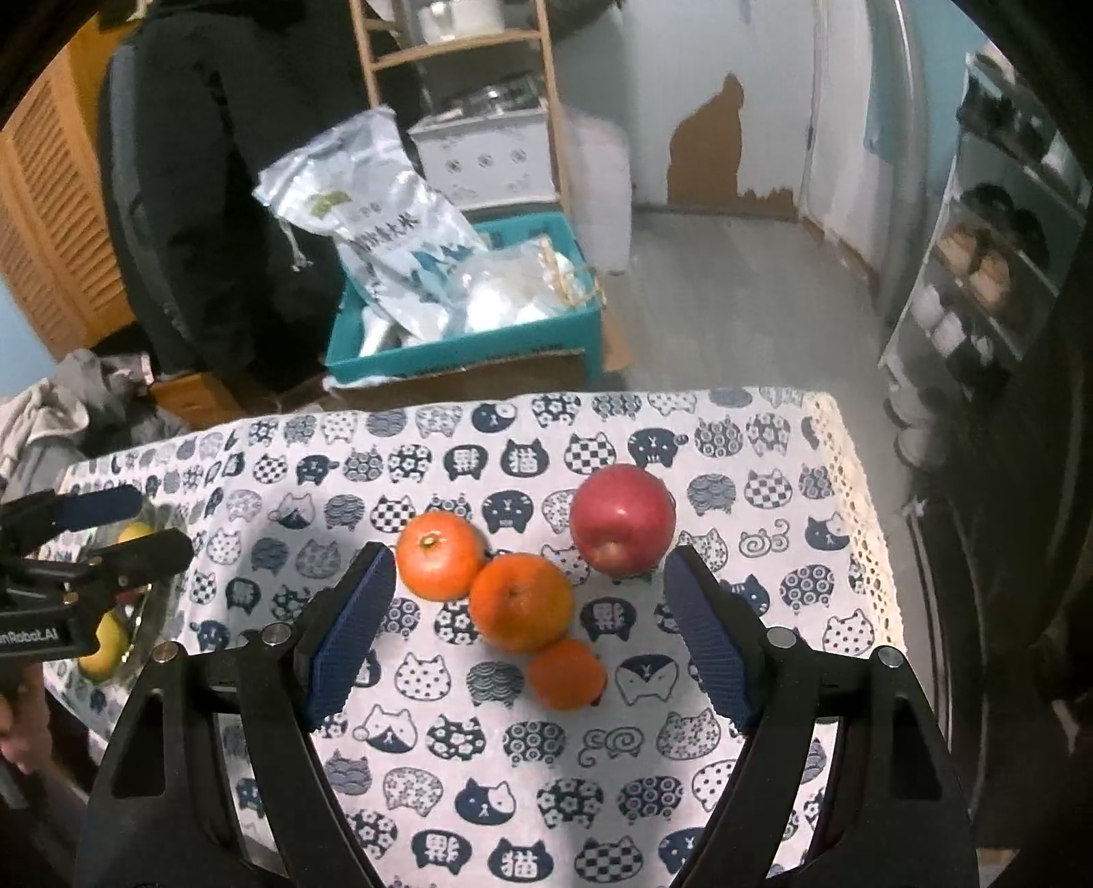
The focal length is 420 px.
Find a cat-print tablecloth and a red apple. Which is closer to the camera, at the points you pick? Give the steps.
Cat-print tablecloth: at (684, 786), depth ~ 18.8 cm
Red apple: at (622, 516), depth ~ 25.0 cm
Depths: 18.8 < 25.0
Closer: cat-print tablecloth
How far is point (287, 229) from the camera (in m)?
0.432
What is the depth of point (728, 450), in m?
0.314
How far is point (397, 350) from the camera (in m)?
0.477
